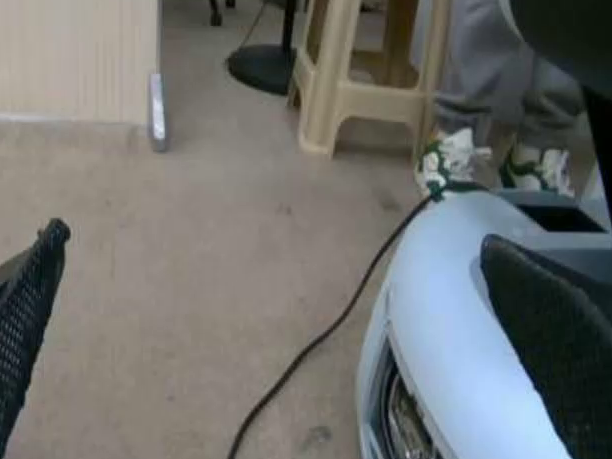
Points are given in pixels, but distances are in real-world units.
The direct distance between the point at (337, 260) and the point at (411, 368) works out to 47.8 centimetres.
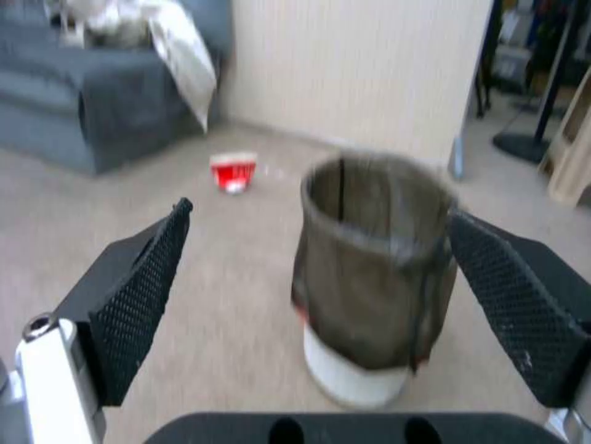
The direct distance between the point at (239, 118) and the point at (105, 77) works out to 72.9 centimetres.
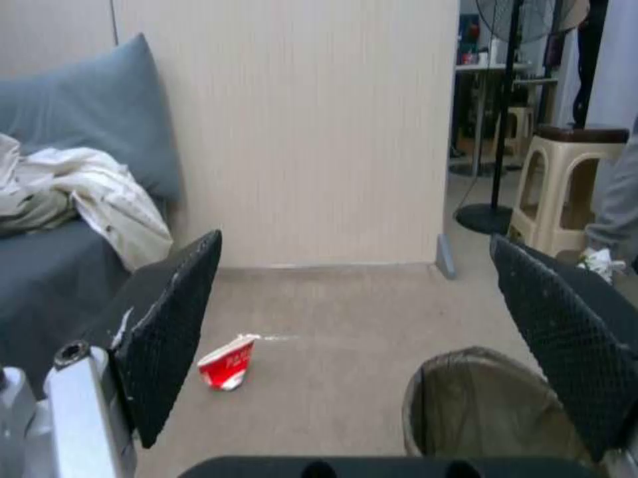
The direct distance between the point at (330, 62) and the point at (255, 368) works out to 87.0 centimetres.
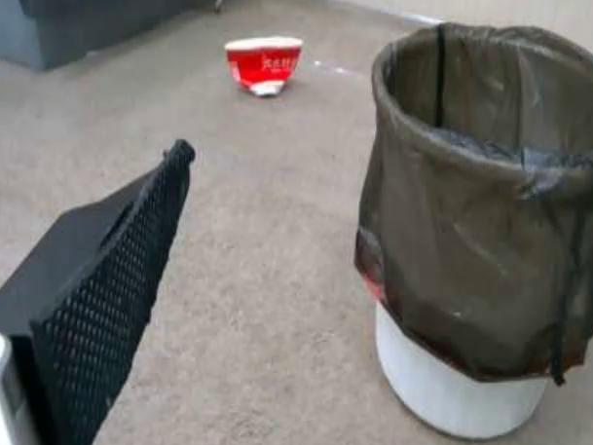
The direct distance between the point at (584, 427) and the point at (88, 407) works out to 51.1 centimetres.
